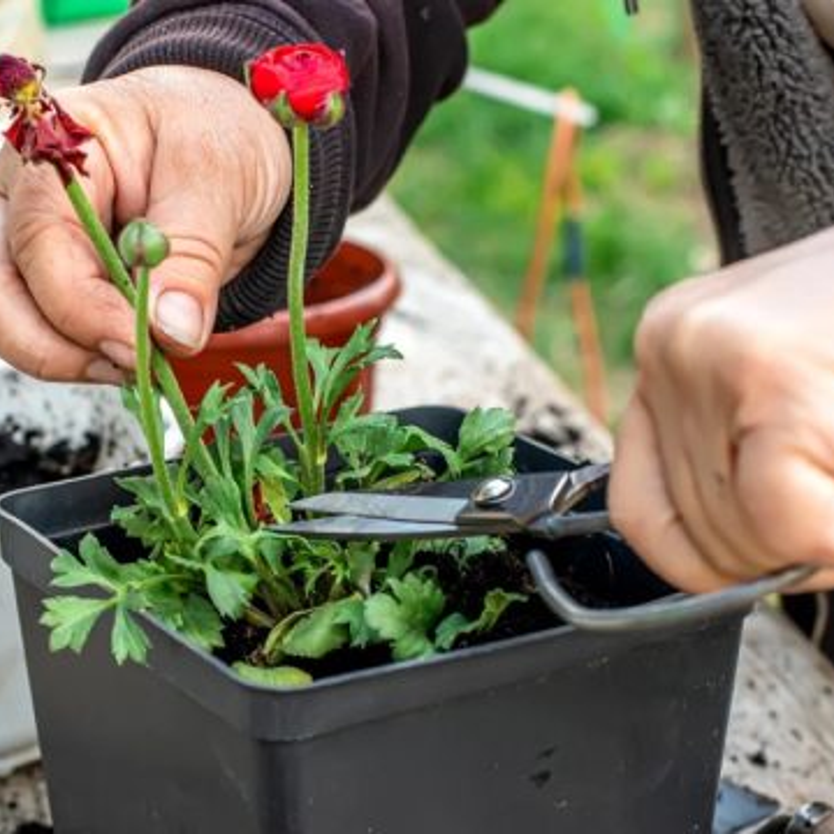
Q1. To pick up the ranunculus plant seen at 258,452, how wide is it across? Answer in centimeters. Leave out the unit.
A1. 13.6

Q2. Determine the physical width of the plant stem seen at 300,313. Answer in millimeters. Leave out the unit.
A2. 4

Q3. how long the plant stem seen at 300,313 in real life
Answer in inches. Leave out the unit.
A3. 4.3

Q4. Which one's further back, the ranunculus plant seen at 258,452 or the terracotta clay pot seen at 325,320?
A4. terracotta clay pot

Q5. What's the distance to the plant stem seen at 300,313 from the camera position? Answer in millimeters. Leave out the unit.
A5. 796

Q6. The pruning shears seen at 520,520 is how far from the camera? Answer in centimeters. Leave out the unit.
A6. 75.4

